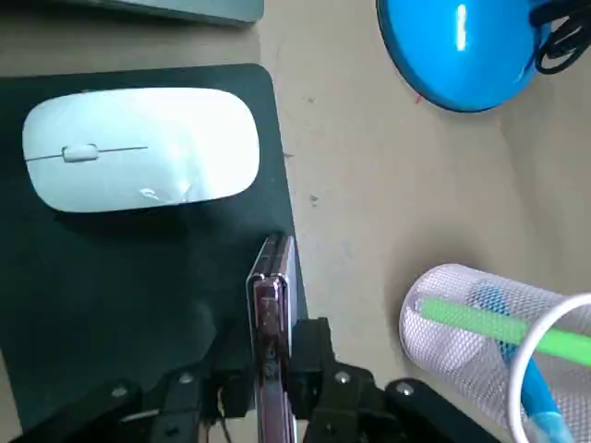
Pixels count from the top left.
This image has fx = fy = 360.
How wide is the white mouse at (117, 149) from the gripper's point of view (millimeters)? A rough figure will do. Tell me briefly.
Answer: The white mouse at (117, 149) measures 56 mm across.
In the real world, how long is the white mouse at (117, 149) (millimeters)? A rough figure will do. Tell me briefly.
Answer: At its longest, the white mouse at (117, 149) measures roughly 110 mm.
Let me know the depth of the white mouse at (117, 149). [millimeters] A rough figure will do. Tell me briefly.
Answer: The camera is separated from the white mouse at (117, 149) by 169 mm.
